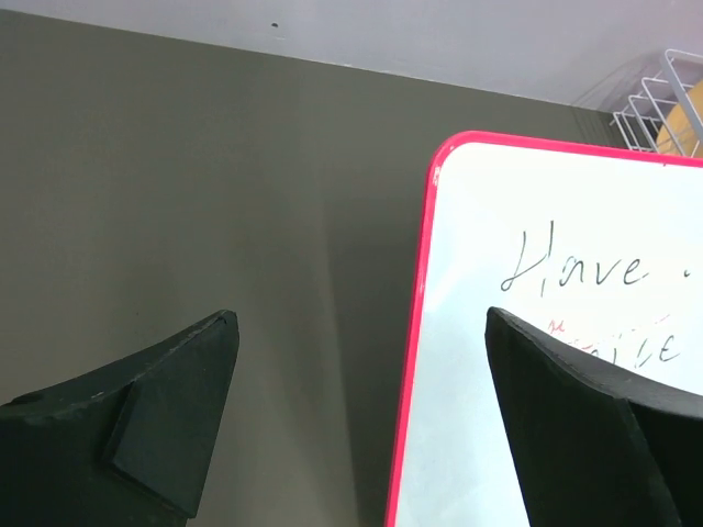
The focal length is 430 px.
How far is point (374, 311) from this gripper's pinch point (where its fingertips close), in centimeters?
24.4

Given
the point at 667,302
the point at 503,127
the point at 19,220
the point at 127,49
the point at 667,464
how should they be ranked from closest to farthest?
1. the point at 667,464
2. the point at 667,302
3. the point at 19,220
4. the point at 127,49
5. the point at 503,127

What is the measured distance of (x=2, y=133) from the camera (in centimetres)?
35.3

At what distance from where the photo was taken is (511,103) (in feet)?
1.872

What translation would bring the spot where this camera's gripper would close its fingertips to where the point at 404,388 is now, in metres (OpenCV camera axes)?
(0.027, 0.053, 0.100)

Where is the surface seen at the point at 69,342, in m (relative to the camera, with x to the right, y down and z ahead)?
(-0.209, 0.057, 0.308)

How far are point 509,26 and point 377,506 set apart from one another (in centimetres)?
50.6

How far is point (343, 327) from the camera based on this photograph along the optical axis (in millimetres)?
376

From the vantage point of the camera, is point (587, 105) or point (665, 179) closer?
point (665, 179)

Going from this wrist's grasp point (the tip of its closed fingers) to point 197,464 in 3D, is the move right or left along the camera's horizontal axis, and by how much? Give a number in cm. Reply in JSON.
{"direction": "left", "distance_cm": 4.4}

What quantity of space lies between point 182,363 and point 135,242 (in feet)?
0.934

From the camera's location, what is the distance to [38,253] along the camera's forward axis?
32.6cm

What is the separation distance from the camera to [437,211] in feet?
0.741

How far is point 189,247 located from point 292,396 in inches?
5.97

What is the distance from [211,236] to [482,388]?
0.252m

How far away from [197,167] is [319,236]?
0.129 m

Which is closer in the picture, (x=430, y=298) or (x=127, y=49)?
(x=430, y=298)

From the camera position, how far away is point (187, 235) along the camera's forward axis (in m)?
0.366

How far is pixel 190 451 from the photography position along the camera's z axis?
0.110m

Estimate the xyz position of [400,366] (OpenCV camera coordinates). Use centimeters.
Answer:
(3.8, 9.0, 37.8)

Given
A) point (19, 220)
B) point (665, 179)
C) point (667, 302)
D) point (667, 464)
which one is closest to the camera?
point (667, 464)

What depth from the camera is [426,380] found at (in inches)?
9.94

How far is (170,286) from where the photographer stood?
34.6 centimetres

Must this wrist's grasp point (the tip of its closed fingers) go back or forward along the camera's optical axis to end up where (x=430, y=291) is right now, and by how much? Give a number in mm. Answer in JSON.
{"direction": "forward", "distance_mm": 88}

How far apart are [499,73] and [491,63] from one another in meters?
0.023

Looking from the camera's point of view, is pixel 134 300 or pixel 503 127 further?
pixel 503 127

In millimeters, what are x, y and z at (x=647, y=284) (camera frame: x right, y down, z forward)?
(199, 14, 291)
